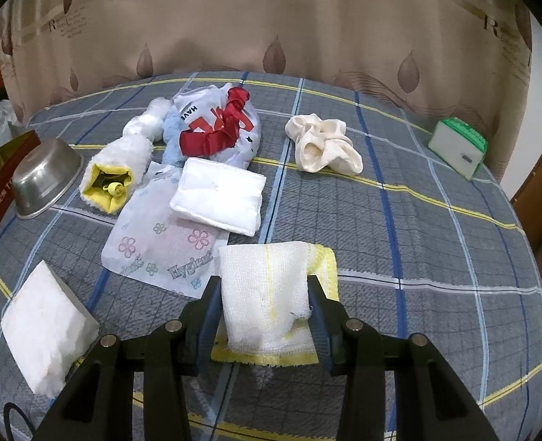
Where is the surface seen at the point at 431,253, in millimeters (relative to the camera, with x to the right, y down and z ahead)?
(145, 29, 165)

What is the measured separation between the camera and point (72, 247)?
0.135 meters

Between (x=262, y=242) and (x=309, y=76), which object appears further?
(x=309, y=76)

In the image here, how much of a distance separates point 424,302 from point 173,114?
292mm

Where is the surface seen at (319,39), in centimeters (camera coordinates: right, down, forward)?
(9.0, -32.7, 30.8)

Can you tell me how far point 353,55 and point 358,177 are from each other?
0.291 meters

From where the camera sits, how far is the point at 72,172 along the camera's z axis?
0.625 feet

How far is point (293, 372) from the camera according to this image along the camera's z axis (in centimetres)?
10.5

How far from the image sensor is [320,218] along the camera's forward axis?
0.180 meters

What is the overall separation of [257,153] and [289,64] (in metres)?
0.264

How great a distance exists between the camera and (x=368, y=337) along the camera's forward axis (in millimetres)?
68

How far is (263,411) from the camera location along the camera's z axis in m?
0.089

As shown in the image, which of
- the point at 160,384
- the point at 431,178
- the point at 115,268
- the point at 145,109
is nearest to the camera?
the point at 160,384

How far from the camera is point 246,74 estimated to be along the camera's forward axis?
14.34 inches

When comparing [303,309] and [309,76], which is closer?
[303,309]

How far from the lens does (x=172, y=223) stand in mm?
145

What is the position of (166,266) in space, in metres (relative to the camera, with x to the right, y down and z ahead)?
(-0.066, 0.029, 0.132)

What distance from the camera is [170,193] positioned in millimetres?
159

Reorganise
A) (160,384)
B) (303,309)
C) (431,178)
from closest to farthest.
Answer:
(160,384) → (303,309) → (431,178)

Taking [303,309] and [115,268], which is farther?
[115,268]

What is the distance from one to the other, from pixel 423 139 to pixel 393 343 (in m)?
0.391

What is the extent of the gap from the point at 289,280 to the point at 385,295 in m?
0.078

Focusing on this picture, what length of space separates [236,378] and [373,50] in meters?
0.500
